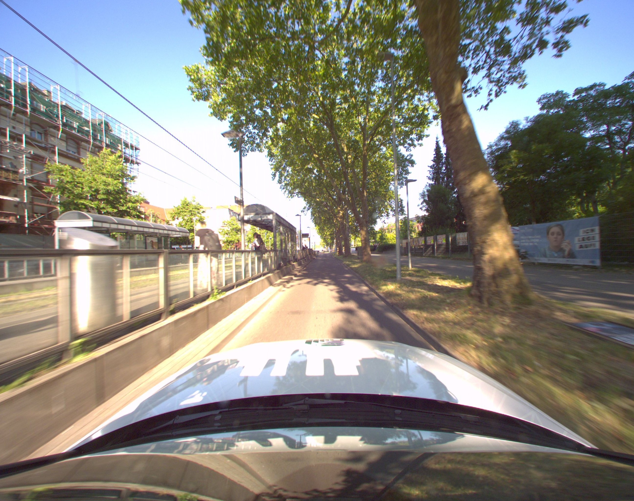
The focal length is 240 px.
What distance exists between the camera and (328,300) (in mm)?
6911

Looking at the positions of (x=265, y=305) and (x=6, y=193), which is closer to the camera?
(x=265, y=305)

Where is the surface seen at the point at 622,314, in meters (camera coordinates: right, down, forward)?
(4.57, 0.98, 3.60)

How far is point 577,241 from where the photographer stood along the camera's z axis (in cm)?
908

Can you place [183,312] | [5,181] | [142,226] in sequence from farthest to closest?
[5,181] → [142,226] → [183,312]

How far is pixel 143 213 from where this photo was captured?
2610 centimetres

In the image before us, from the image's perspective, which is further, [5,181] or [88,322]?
[5,181]

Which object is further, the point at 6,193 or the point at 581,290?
the point at 6,193

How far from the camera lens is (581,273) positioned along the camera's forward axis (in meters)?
7.99

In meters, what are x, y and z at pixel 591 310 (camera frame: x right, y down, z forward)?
(4.33, 0.97, 3.80)

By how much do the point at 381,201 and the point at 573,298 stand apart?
936 inches

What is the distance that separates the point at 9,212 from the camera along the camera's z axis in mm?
20128

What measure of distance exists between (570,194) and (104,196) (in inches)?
1466

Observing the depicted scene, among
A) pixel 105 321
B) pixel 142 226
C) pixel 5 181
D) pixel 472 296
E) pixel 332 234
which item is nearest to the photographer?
pixel 105 321

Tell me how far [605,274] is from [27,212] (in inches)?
1547

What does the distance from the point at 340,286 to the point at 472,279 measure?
16.9 ft

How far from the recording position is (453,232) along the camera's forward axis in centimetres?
3555

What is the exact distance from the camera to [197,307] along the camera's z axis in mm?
3875

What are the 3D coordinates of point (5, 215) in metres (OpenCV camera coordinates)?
(-26.46, -2.75, 19.88)

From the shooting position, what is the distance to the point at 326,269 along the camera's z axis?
16.4 metres

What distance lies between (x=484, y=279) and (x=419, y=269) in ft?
21.9

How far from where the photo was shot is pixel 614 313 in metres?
3.67

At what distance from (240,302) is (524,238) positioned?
13.3 metres
